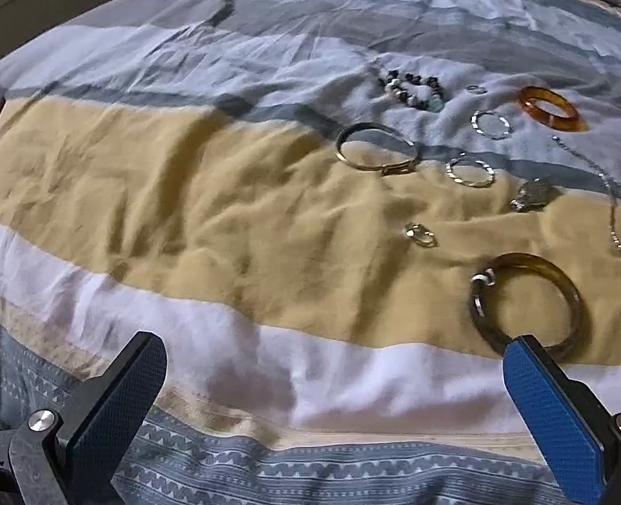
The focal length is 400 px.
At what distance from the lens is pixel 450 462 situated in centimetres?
14.8

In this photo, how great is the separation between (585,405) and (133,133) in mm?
367

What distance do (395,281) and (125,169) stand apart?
229mm

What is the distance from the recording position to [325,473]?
161mm

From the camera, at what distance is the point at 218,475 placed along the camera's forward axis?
157 mm

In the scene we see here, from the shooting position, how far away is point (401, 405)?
0.185m

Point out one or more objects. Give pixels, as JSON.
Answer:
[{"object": "bead bracelet", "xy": [414, 88]}, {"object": "gold bracelet", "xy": [378, 148]}, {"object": "amber bangle", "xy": [550, 108]}, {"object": "dark brown bangle", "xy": [528, 311]}]

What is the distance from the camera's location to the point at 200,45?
0.435 m

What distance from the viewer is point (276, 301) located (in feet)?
0.764

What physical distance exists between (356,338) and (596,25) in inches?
40.98

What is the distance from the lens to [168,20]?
0.506 meters

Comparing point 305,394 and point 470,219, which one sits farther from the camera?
point 470,219

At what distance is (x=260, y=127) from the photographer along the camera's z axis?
1.063ft

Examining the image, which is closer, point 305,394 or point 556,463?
point 556,463

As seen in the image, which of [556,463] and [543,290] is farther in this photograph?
[543,290]

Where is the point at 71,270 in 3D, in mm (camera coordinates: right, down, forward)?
(-167, 15, 241)

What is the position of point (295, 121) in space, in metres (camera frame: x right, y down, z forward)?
(-0.014, -0.112, 0.329)

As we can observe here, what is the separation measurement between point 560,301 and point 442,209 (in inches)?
4.11
